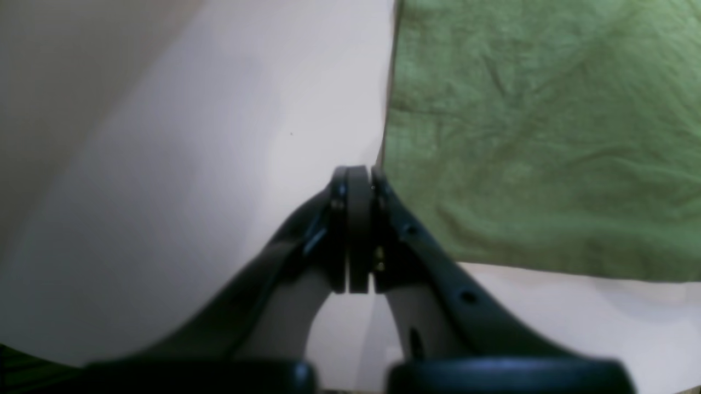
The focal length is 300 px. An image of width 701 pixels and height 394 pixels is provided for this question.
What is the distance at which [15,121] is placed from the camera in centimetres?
22.5

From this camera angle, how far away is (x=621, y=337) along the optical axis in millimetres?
197

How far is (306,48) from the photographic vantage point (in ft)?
0.784

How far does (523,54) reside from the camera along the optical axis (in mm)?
237

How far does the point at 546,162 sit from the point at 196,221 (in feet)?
0.840

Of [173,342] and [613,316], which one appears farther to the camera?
[613,316]

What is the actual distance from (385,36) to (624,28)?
200 millimetres

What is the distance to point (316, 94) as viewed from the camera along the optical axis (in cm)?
22.9

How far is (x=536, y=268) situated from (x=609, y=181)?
0.087 m

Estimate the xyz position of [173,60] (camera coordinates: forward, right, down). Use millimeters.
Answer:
(237, -146, -112)

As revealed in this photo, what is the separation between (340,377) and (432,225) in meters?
0.115

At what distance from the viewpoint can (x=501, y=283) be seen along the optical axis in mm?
204

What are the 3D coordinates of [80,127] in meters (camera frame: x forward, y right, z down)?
(0.224, -0.211, -0.055)

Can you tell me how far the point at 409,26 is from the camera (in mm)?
242

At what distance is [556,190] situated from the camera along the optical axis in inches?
8.45

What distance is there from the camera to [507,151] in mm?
219

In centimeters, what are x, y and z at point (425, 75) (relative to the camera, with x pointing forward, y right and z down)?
(23.2, 5.4, -9.7)

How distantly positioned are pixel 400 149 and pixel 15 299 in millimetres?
286

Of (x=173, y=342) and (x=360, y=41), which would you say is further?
(x=360, y=41)

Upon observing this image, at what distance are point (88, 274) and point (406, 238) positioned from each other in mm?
234
